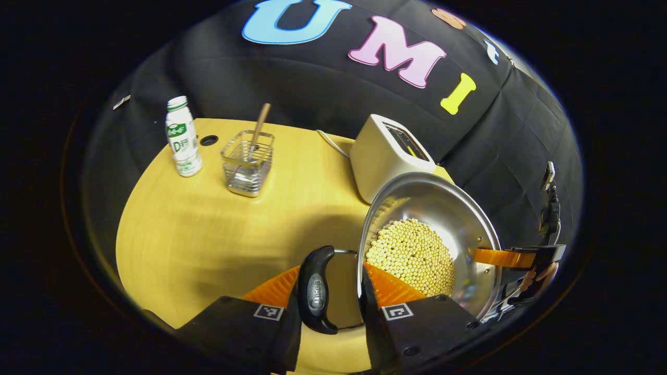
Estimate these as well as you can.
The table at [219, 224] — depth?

About 24.2 cm.

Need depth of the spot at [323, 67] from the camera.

About 41.4 cm.

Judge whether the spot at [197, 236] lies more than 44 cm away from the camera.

No.

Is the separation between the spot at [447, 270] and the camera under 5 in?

No.

